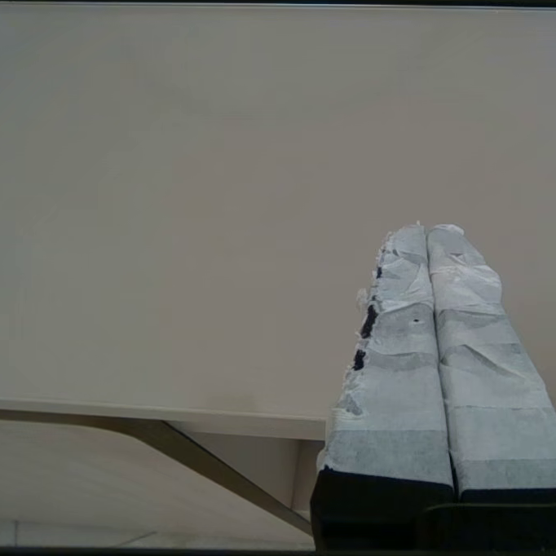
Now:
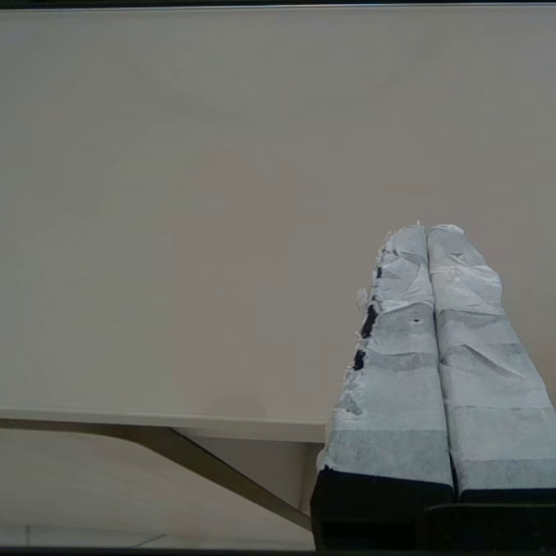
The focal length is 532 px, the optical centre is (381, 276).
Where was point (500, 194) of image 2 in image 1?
[500, 197]
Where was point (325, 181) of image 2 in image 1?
[326, 180]
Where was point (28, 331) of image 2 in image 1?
[26, 324]
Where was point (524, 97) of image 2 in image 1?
[525, 101]
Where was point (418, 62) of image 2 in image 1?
[420, 63]
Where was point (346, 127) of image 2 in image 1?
[347, 127]
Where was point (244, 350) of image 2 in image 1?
[241, 346]
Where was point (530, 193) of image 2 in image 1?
[529, 196]
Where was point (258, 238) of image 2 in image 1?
[257, 235]
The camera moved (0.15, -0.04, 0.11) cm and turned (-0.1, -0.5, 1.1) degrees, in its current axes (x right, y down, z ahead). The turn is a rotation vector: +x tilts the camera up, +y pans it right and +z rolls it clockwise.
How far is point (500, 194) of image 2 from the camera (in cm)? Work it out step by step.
Match in image 1: (500, 197)
Lens distortion: small
Without the rotation = (500, 197) rotated by (0.1, 0.5, -1.1) degrees = (503, 194)
Parallax in x = 503 - 500 = 3 px, too small to triangulate
Depth by eye ~ 27.4 cm
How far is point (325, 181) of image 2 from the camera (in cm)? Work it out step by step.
Match in image 1: (326, 180)
Lens distortion: small
Without the rotation = (326, 180) rotated by (0.1, 0.5, -1.1) degrees = (329, 180)
Parallax in x = 329 - 325 = 4 px, too small to triangulate
Depth by eye ~ 28.3 cm
